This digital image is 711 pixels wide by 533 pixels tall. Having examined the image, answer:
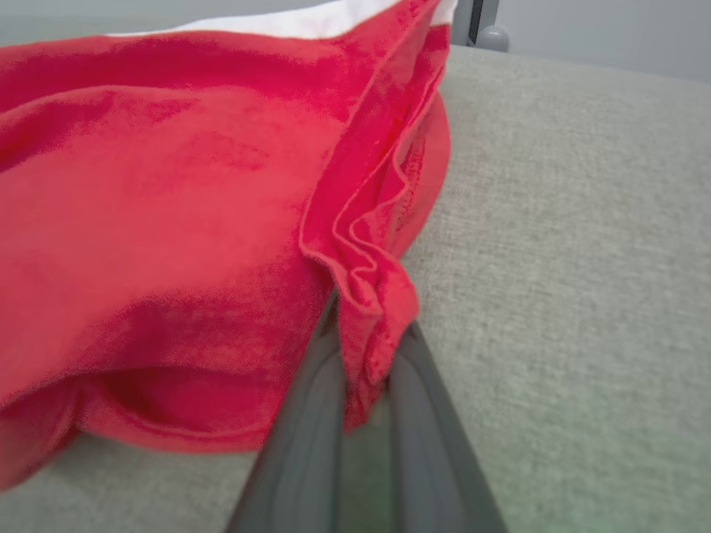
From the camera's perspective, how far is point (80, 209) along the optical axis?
0.343 feet

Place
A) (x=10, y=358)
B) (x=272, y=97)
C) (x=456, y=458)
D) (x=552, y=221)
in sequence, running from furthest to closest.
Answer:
(x=272, y=97) > (x=552, y=221) > (x=10, y=358) > (x=456, y=458)

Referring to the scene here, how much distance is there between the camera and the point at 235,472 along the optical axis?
74 mm

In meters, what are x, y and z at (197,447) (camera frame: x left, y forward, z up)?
(0.033, 0.076, -0.038)

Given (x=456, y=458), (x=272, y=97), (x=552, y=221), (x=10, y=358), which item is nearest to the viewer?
(x=456, y=458)

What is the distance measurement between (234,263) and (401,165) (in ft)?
0.182

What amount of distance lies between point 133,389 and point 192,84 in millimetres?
110

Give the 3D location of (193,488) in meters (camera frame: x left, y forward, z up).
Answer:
(0.032, 0.072, -0.044)

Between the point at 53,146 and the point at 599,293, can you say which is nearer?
the point at 599,293

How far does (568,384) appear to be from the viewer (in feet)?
0.256

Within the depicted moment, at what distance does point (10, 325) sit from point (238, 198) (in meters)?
0.062

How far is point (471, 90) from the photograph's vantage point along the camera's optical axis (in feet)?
0.487

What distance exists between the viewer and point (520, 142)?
12.6 centimetres

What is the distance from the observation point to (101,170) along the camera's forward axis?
113 millimetres

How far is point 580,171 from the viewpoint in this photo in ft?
0.382

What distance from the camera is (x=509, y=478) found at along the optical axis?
6.9cm

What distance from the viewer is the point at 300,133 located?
4.82 inches

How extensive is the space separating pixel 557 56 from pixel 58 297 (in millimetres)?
519

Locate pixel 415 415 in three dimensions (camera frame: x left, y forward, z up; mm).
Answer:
(-10, 63, -26)

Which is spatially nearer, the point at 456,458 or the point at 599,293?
the point at 456,458

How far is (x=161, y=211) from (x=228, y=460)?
0.226ft

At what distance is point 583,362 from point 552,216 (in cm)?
4.5

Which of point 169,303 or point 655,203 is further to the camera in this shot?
point 655,203
